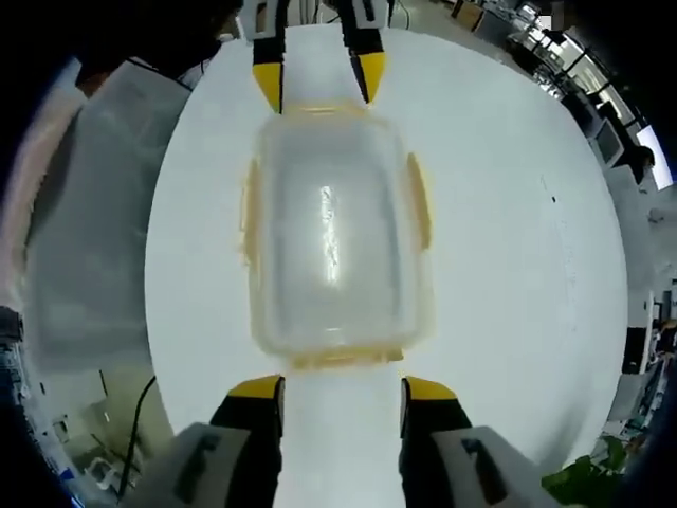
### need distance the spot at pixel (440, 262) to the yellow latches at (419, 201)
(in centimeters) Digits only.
6.5

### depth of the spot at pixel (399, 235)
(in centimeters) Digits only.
20.3

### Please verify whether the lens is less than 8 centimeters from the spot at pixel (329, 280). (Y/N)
N

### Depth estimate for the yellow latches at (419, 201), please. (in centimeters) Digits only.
20.8

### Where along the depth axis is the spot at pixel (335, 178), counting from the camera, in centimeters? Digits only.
20.7

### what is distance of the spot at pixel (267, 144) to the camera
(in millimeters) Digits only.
210

